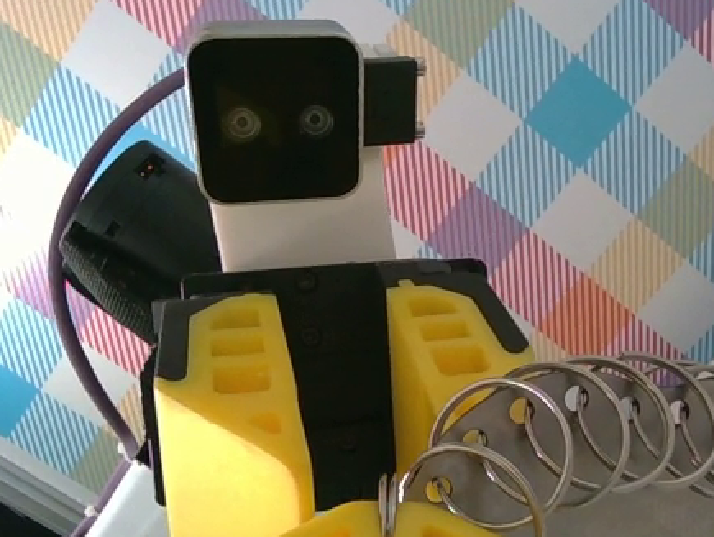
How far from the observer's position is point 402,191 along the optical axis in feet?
2.427

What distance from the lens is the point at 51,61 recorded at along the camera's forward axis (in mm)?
709

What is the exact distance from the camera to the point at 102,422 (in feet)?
2.652

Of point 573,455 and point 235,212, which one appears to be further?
point 235,212

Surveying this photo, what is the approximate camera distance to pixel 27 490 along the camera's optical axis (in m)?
0.808

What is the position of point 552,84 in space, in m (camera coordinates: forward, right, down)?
(0.711, 0.216, -0.202)

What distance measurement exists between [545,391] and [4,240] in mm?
781

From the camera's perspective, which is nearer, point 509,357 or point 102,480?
point 509,357

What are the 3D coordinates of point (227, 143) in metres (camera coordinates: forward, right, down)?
(0.163, -0.032, -0.031)

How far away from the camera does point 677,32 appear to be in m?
0.698

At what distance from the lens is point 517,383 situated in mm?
111

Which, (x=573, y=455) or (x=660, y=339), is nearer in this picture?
(x=573, y=455)

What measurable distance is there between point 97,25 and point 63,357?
38.6 cm

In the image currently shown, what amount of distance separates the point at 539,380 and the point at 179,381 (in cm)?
6.6

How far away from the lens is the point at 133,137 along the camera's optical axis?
2.379ft

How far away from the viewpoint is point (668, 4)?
691 millimetres
